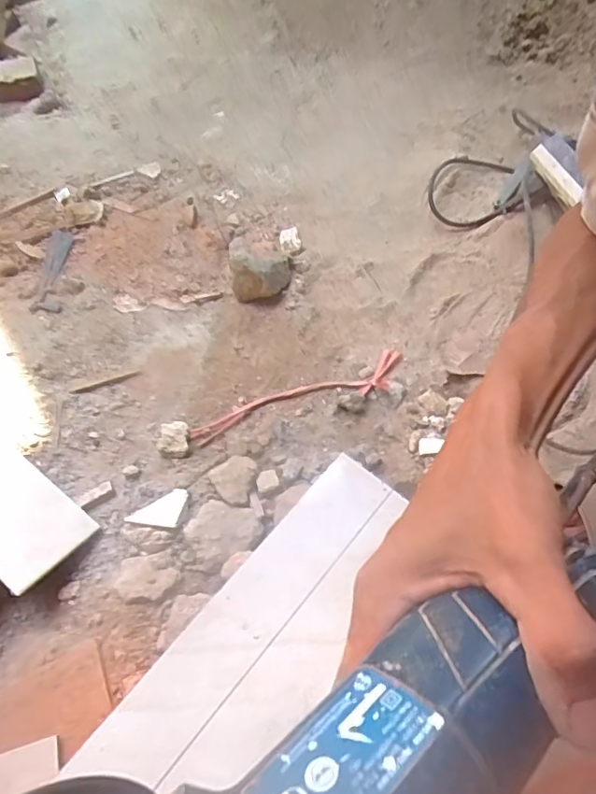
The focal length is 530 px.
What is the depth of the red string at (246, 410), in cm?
60.5
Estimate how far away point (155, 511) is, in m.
0.550
